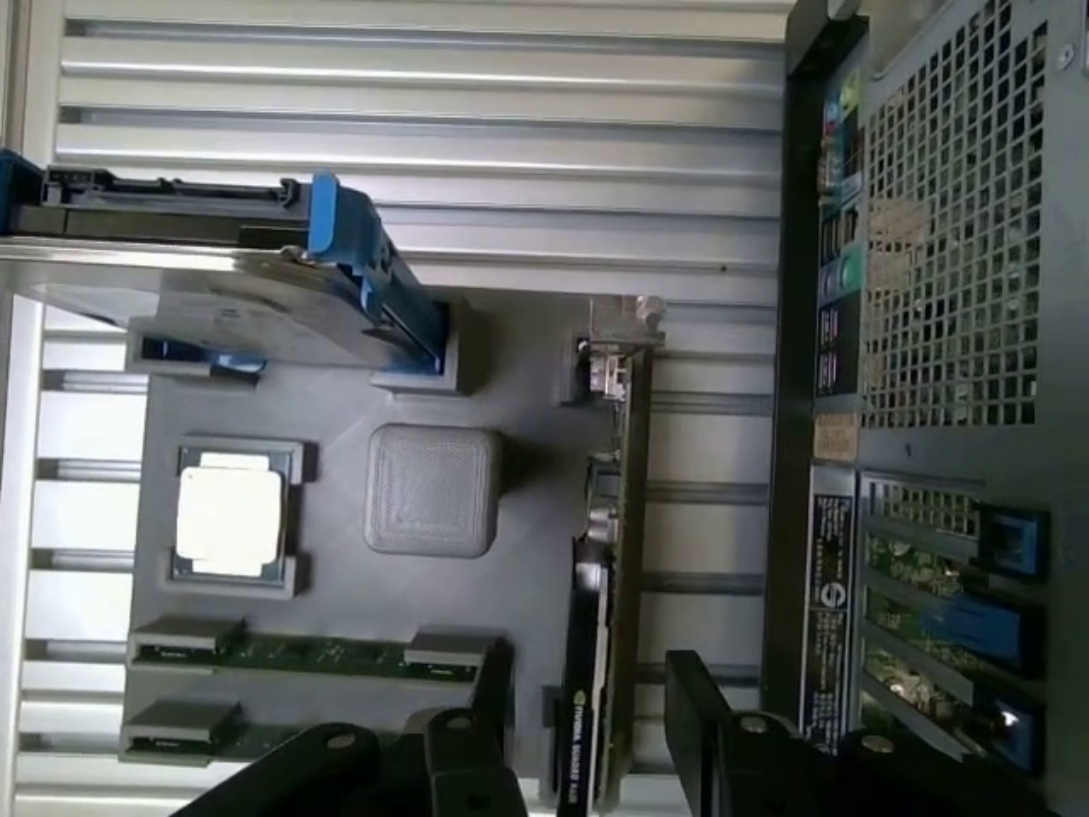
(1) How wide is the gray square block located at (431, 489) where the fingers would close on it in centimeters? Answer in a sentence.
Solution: In reality, the gray square block located at (431, 489) is 2.9 centimetres wide.
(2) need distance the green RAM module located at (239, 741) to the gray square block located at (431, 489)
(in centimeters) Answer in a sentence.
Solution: Measured point to point, the green RAM module located at (239, 741) and the gray square block located at (431, 489) are 20.1 centimetres apart.
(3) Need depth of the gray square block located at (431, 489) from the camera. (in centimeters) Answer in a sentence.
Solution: The z-distance from the camera to the gray square block located at (431, 489) is 14.8 centimetres.
